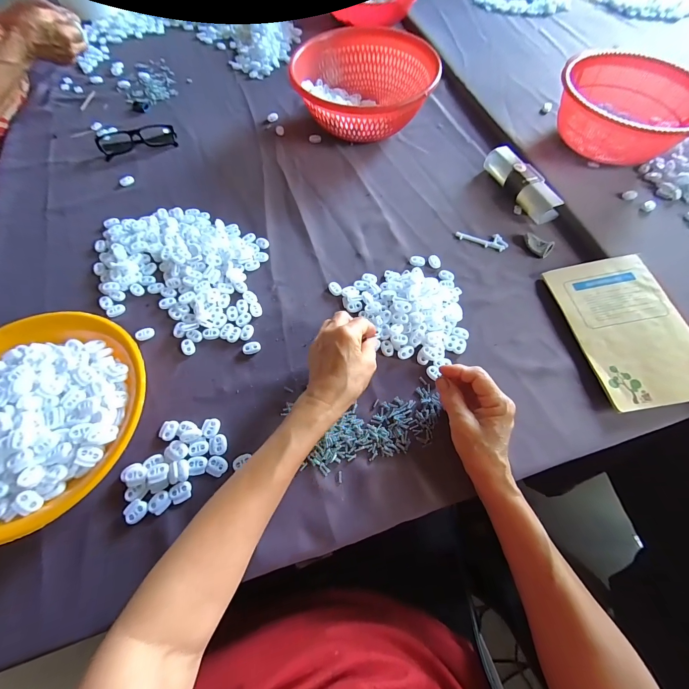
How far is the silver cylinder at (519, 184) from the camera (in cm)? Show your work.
Edges: (492, 150), (554, 219)
Real size ≈ 15.6 cm
Apparent size = √((554 - 492)² + (219 - 150)²) = 93 px
Focal length ≈ 310 px
Depth = focal length × real size / apparent size = 310 × 15.6 / 93 = 52.0 cm
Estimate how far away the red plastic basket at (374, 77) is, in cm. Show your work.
Edges: (288, 73), (442, 73)
Real size ≈ 28.7 cm
Apparent size = 442 - 288 = 154 px
Depth = focal length × real size / apparent size = 310 × 28.7 / 154 = 57.8 cm
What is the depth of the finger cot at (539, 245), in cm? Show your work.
Edges: (523, 236), (553, 248)
Real size ≈ 5.0 cm
Apparent size = √((553 - 523)² + (248 - 236)²) = 32 px
Depth = focal length × real size / apparent size = 310 × 5.0 / 32 = 48.4 cm
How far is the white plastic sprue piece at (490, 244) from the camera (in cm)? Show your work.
Edges: (455, 232), (507, 247)
Real size ≈ 8.5 cm
Apparent size = √((507 - 455)² + (247 - 232)²) = 54 px
Depth = focal length × real size / apparent size = 310 × 8.5 / 54 = 48.8 cm
